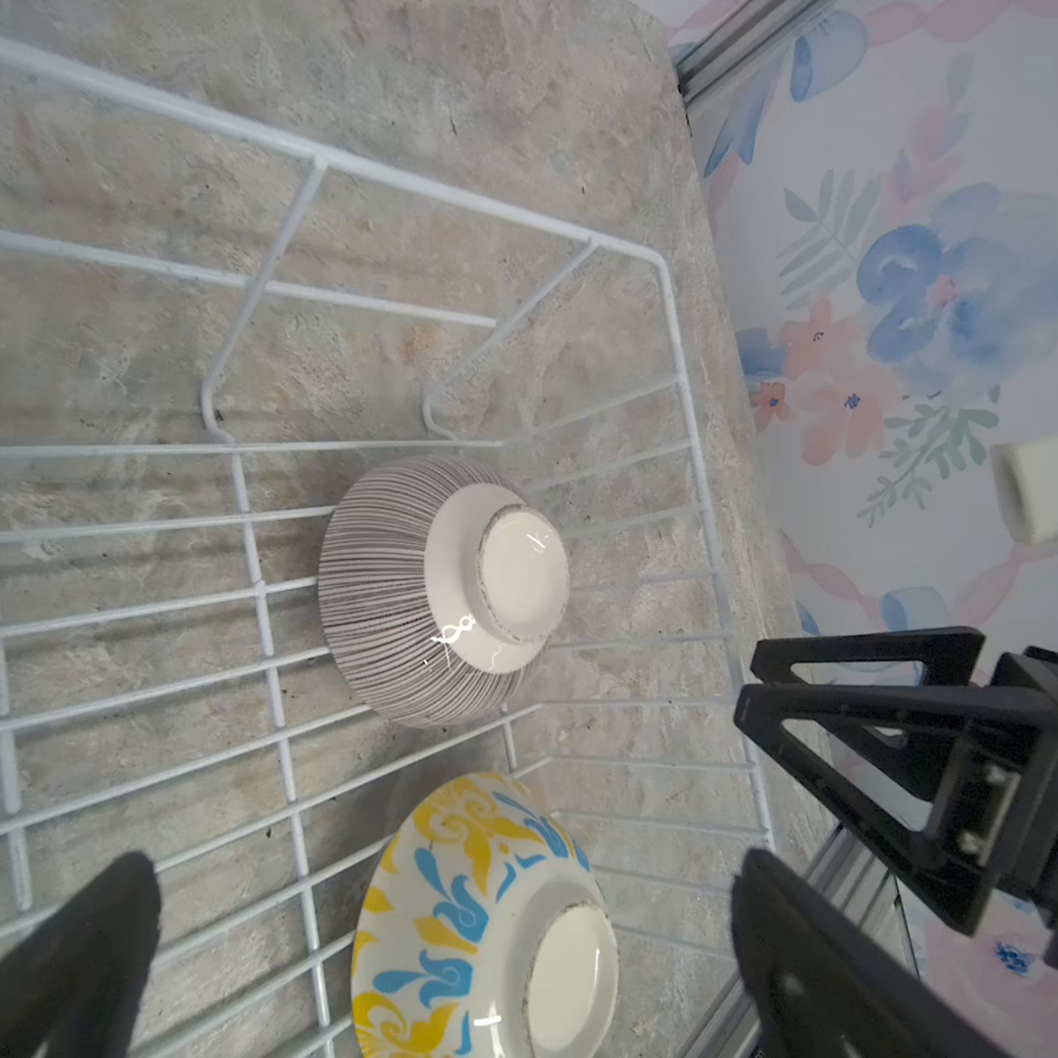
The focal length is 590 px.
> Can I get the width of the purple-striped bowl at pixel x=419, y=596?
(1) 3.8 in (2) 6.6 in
1
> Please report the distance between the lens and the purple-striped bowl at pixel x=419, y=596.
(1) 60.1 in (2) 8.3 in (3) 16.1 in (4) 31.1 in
2
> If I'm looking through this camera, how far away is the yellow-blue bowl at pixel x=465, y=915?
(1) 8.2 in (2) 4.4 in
1
